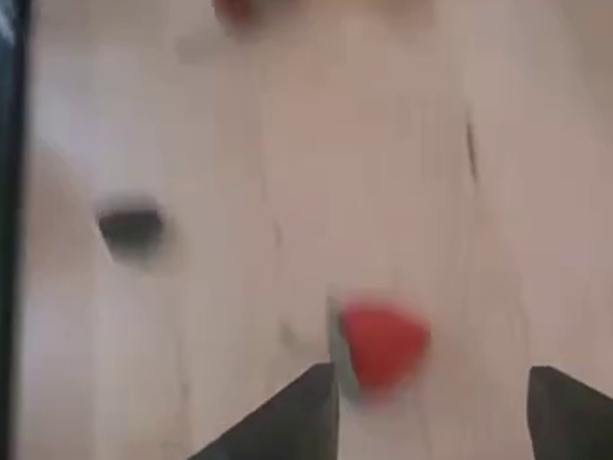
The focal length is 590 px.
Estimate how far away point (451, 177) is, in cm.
23.7
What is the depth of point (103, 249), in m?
0.280
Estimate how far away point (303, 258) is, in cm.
24.5
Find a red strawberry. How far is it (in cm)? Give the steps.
Position in the image: (383, 345)
Edges: (379, 300), (379, 399)
Apparent span = 399 - 300 = 99 px
Real span ≈ 3.7 cm
Distance from the camera = focal length × real span / apparent span = 590 × 3.7 / 99 = 22.1 cm
